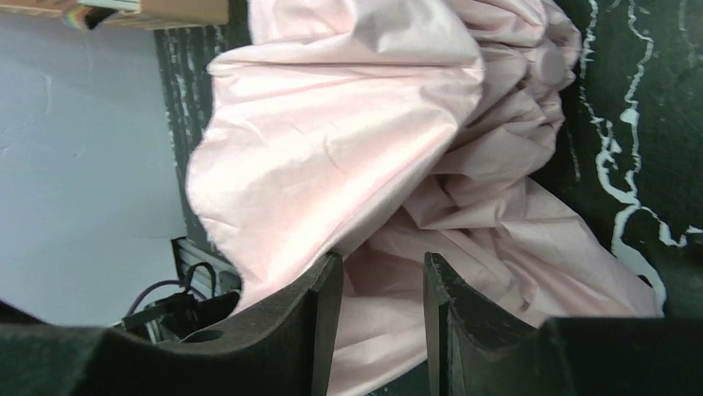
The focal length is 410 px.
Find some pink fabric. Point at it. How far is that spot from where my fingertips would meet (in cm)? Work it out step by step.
Where the fingertips would meet: pixel (380, 262), depth ≈ 14.9 cm
Pink fabric: pixel (385, 123), depth ≈ 14.9 cm
Forward = object depth - fingertip depth = 14.9 - 14.9 = 0.0 cm
Right of the fingertips ≈ 0.2 cm
Down from the fingertips ≈ -5.0 cm
Total distance = √(forward² + right² + down²) = √(0.0² + 0.2² + (-5.0)²) = 5.0 cm
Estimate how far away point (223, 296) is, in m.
0.542
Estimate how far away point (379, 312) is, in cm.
18.6
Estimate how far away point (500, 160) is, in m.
0.178
